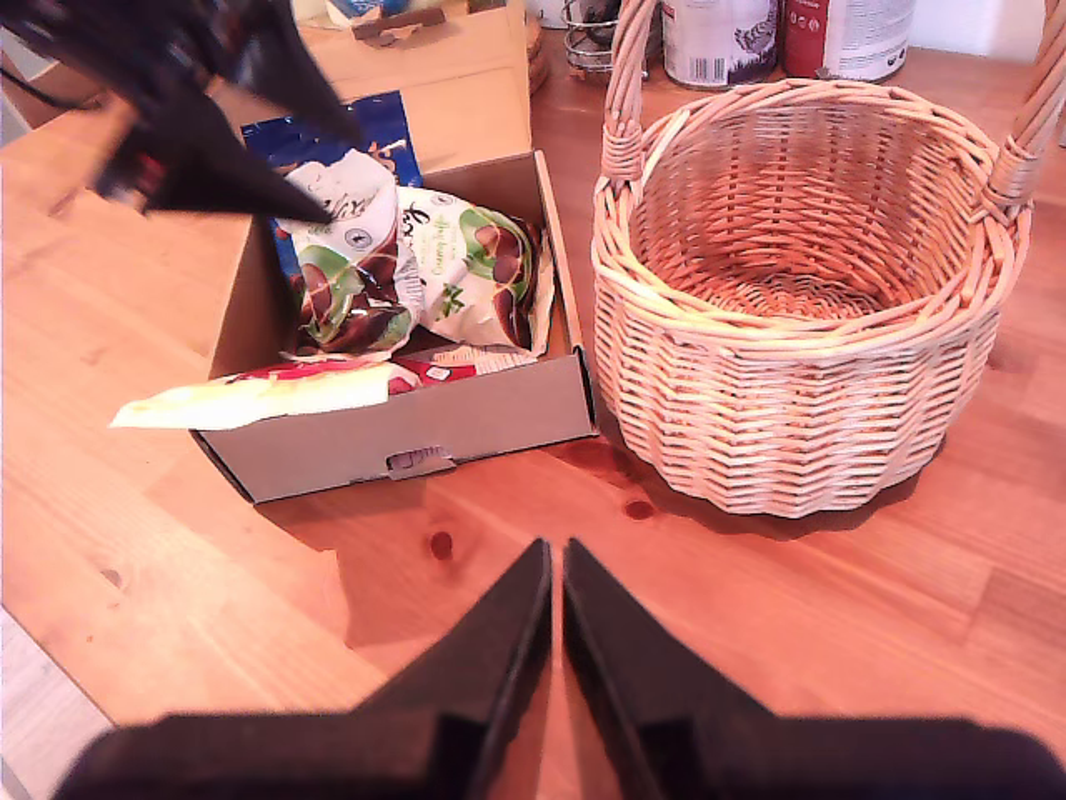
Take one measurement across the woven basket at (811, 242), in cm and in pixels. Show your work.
True size: about 16.3 cm
Edge pixels: (593, 258), (1023, 258)
Apparent size = 1023 - 593 = 430 px
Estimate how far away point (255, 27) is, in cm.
35.3
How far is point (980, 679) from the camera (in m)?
0.300
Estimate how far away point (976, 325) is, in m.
0.273
